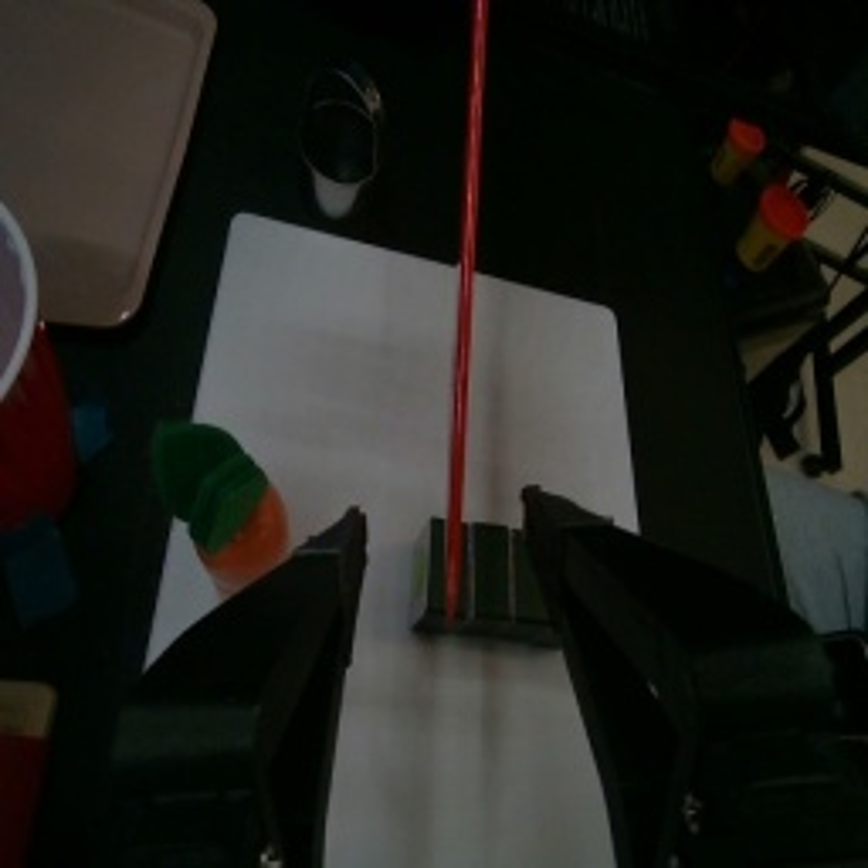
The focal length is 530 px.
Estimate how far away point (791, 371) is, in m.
1.49
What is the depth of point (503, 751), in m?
0.29
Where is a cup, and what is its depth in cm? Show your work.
Position in the image: (340, 116)
Opposite edges: (300, 140), (378, 140)
Size in the image = 378 − 300 = 78 px
Real size ≈ 5.2 cm
Distance from the camera = focal length × real size / size in the image = 530 × 5.2 / 78 = 35.3 cm
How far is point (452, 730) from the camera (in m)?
0.28
